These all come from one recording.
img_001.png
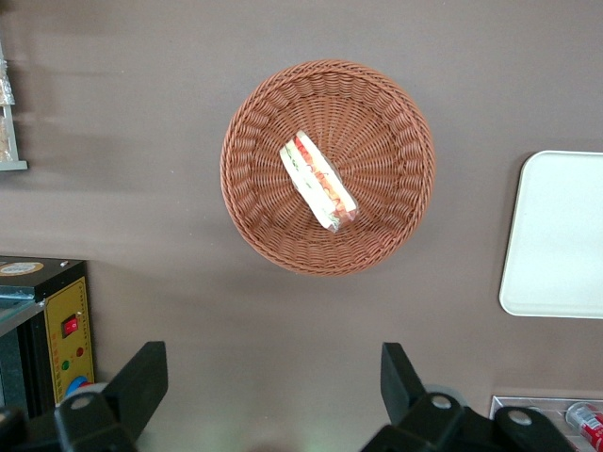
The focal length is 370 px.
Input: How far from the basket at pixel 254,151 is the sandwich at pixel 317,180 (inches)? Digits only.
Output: 4.9
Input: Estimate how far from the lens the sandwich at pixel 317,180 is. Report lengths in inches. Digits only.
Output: 18.6
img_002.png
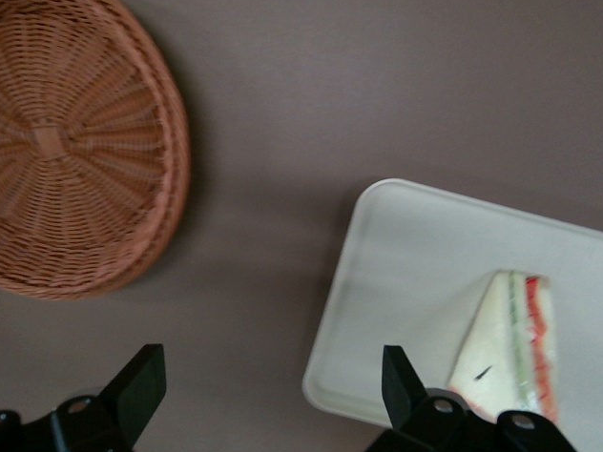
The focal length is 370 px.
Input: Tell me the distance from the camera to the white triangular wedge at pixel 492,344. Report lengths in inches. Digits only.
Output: 14.1
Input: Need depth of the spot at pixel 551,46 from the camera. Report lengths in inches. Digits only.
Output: 12.1
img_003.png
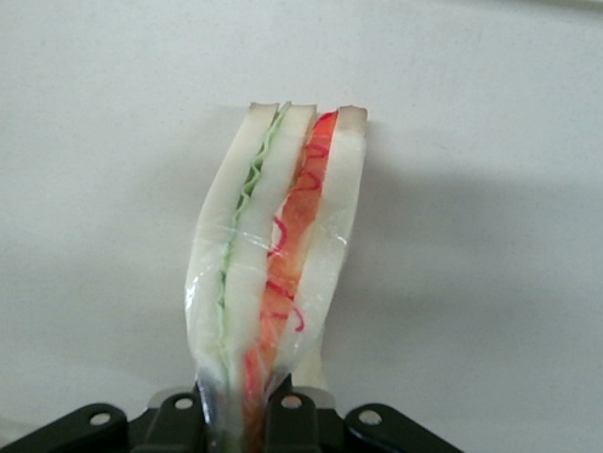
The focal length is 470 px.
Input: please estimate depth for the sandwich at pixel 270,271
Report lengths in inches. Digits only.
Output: 5.4
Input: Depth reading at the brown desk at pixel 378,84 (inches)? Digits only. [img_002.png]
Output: 12.9
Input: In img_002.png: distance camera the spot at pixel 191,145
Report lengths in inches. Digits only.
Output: 13.9
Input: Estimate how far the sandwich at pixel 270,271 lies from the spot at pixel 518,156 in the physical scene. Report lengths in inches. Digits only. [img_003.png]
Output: 5.3
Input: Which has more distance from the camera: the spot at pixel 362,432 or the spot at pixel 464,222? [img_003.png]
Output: spot at pixel 464,222
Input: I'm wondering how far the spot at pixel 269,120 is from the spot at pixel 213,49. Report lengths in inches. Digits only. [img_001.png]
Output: 5.0
